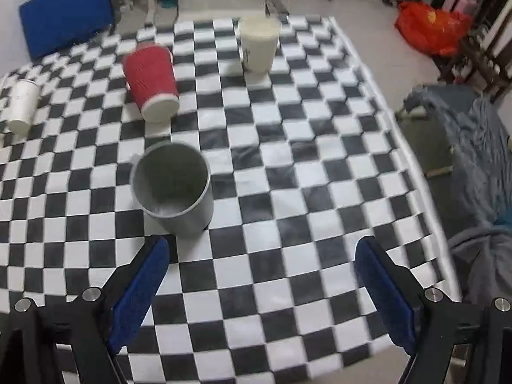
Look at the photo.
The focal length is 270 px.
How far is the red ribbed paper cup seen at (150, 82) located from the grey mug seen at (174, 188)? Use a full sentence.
As the crow flies, the red ribbed paper cup seen at (150, 82) to the grey mug seen at (174, 188) is 16.2 centimetres.
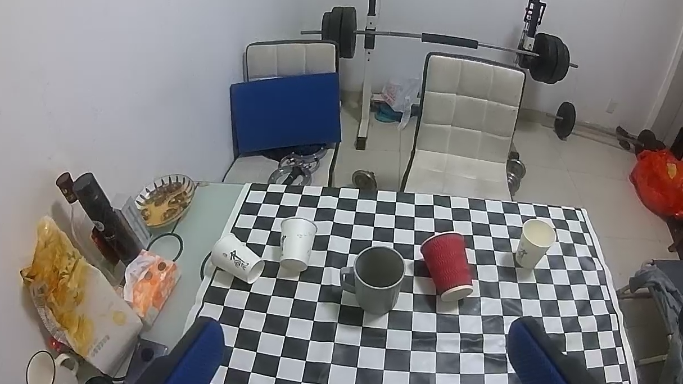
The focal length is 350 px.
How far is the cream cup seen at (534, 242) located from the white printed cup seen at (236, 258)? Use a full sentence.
As the crow flies, the cream cup seen at (534, 242) to the white printed cup seen at (236, 258) is 55.6 centimetres.
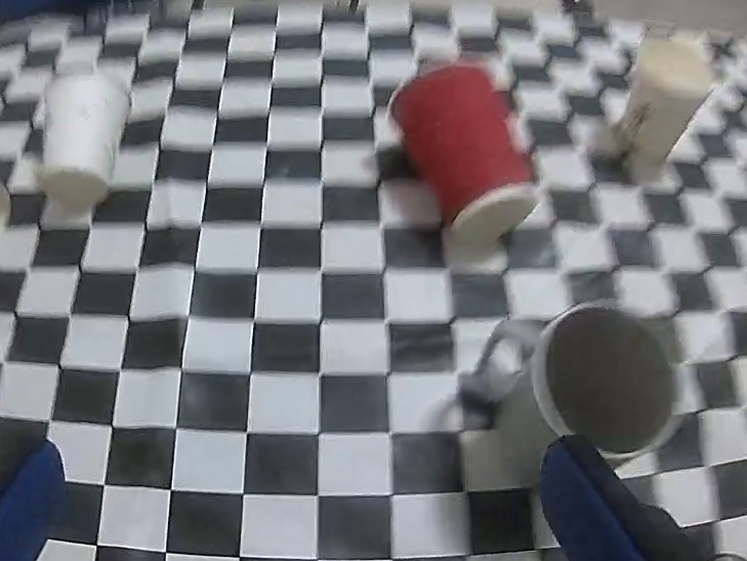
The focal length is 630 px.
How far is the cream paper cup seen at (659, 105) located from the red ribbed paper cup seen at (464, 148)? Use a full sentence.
As the crow flies, the cream paper cup seen at (659, 105) to the red ribbed paper cup seen at (464, 148) is 18.1 centimetres.
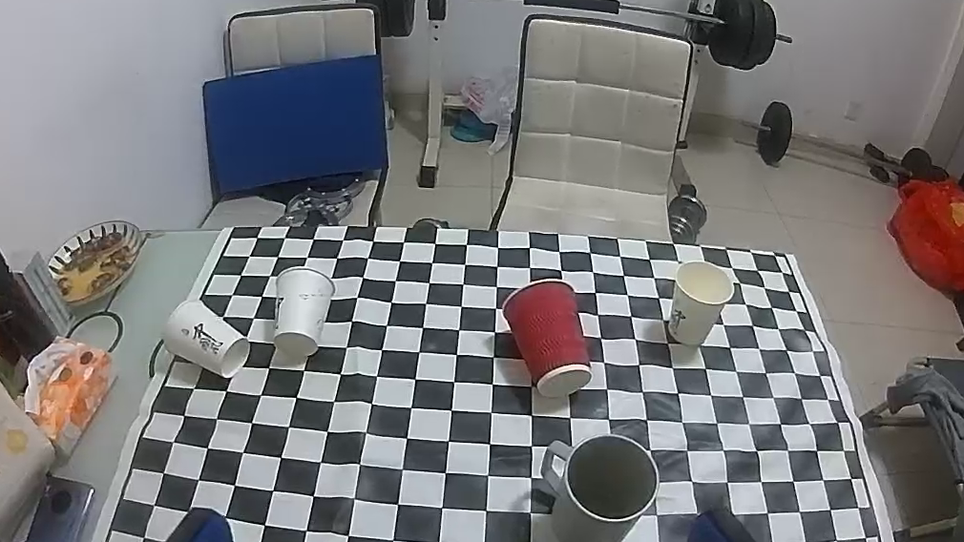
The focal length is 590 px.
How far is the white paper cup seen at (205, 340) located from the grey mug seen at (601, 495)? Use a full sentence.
As the crow flies, the white paper cup seen at (205, 340) to the grey mug seen at (601, 495) is 44.8 centimetres.
